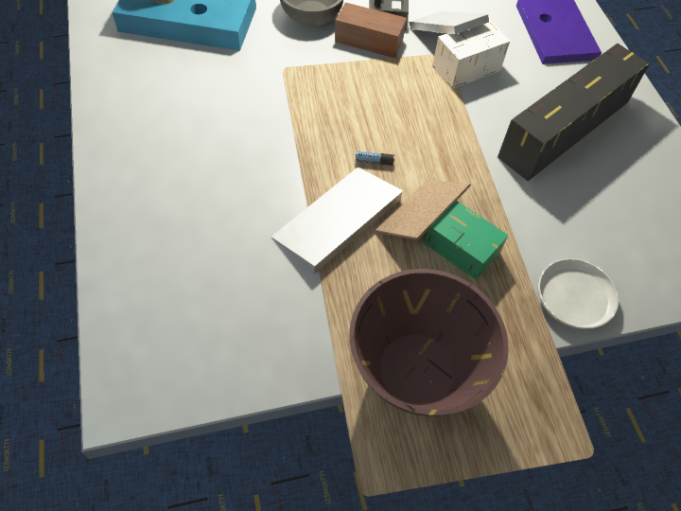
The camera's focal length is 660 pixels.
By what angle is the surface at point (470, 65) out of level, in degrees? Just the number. 90
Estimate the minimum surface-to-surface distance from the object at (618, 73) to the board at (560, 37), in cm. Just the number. 4.6
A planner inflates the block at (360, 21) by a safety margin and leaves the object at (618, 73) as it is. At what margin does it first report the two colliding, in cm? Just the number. 22.4
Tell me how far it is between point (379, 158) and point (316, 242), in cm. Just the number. 15.5
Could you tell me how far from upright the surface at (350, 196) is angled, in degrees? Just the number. 76
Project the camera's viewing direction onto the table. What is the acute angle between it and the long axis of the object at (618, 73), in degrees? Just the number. 45
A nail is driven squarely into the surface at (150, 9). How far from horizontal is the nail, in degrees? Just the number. 90
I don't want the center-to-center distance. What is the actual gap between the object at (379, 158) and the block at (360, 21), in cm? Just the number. 19.5
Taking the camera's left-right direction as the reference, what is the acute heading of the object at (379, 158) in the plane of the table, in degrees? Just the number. 6
